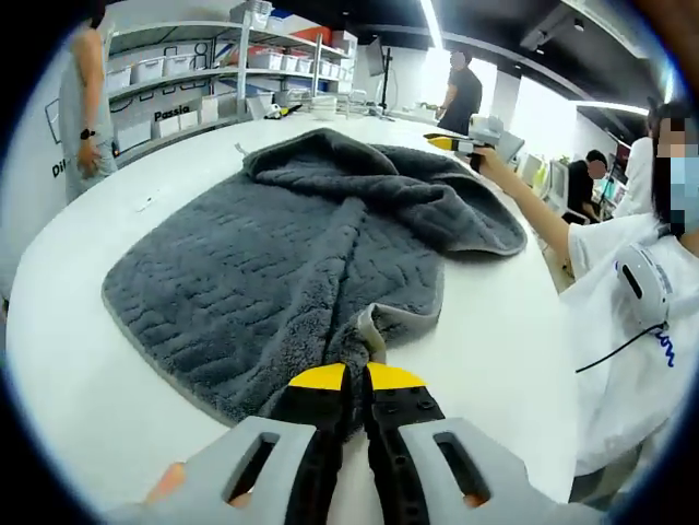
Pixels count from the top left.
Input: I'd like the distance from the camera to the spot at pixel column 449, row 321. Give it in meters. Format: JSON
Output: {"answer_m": 0.163}
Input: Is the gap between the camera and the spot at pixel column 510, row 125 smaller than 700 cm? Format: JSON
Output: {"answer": true}
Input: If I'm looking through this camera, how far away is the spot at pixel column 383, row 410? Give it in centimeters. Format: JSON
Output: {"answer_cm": 7.0}
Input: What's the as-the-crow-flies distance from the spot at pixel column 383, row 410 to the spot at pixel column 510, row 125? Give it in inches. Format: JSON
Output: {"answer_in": 265.1}
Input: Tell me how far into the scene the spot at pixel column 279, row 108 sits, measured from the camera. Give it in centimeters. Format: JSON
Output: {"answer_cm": 99.8}
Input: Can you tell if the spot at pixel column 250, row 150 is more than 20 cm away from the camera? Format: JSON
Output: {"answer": true}
